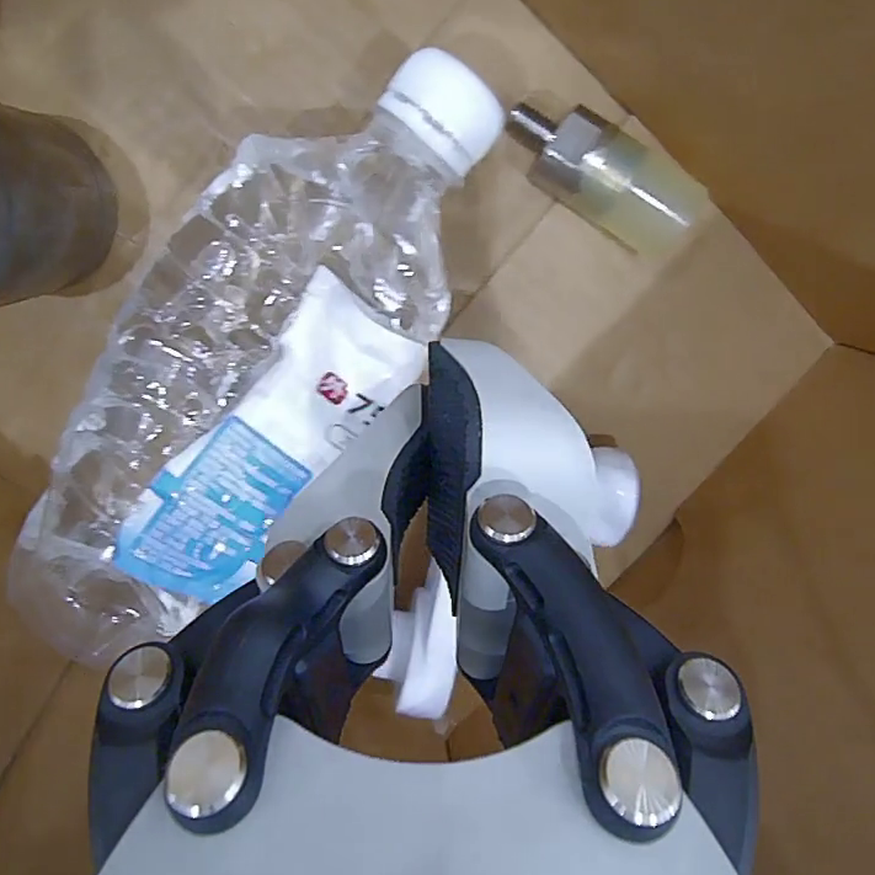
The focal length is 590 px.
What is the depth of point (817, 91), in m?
0.115
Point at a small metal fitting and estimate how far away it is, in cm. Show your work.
Pixel: (609, 179)
Edge pixels: (512, 109), (686, 229)
Span in pixels = √((686 - 512)² + (229 - 109)²) = 211 px
Physical span ≈ 6.2 cm
Distance = focal length × physical span / span in pixels = 590 × 6.2 / 211 = 17.3 cm
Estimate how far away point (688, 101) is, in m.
0.154
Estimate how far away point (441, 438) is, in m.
0.112
